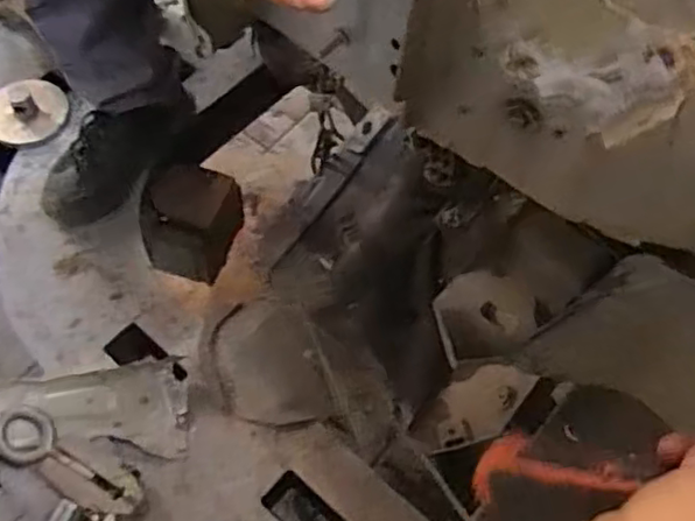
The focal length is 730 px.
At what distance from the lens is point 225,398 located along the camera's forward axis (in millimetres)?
937

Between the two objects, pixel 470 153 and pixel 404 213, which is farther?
pixel 404 213

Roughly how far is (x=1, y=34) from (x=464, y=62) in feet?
3.492

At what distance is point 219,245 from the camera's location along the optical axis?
127.7 cm

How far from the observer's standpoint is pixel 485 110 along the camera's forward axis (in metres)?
0.433

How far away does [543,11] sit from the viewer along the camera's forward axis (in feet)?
1.170

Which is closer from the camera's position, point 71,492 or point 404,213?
point 71,492

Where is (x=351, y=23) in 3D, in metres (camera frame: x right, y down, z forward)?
(0.003, -0.152, 0.471)

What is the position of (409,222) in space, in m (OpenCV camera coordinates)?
(0.082, -0.051, 0.965)

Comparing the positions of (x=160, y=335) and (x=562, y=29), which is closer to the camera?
(x=562, y=29)

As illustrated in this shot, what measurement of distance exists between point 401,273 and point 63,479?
475 mm

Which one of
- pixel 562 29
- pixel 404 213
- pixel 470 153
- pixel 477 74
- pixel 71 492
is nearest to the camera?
pixel 562 29

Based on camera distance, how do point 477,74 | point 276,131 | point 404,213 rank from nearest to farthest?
1. point 477,74
2. point 404,213
3. point 276,131

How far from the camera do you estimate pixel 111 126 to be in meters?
1.045

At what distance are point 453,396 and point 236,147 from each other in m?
1.110

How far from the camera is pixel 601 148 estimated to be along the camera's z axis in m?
0.393

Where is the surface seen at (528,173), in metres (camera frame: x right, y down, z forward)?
(0.108, -0.052, 0.438)

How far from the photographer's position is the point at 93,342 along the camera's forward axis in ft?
3.195

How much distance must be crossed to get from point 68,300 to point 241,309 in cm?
24.3

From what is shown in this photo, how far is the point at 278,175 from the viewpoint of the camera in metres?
1.749

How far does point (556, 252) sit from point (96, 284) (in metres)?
0.640

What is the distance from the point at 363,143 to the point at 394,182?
91 mm

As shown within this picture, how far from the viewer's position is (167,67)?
1062mm
